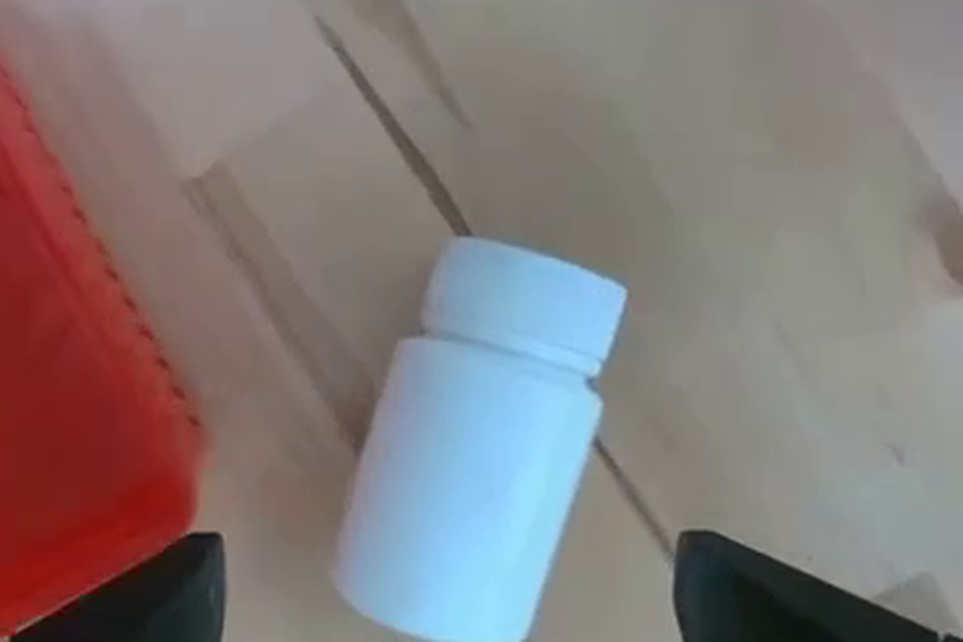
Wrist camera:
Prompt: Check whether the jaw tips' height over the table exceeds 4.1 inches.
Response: No.

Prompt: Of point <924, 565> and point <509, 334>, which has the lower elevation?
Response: Point <924, 565>.

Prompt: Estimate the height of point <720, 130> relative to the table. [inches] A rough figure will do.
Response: Roughly 0 inches.

